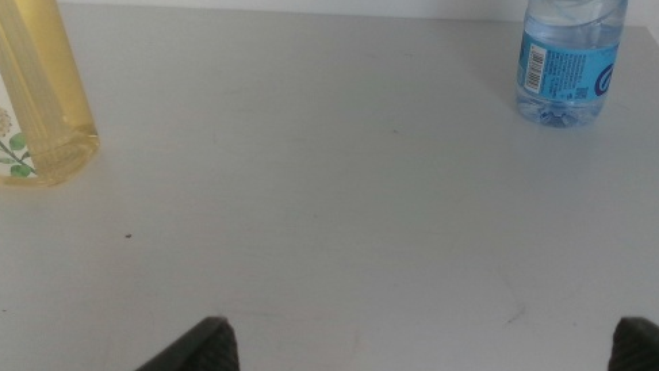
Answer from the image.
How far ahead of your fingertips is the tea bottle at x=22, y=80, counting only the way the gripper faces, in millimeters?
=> 244
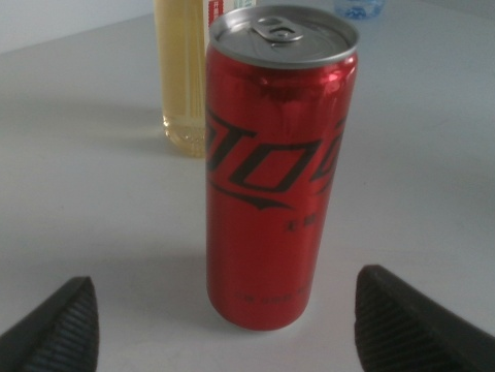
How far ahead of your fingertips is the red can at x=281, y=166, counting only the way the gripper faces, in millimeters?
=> 60
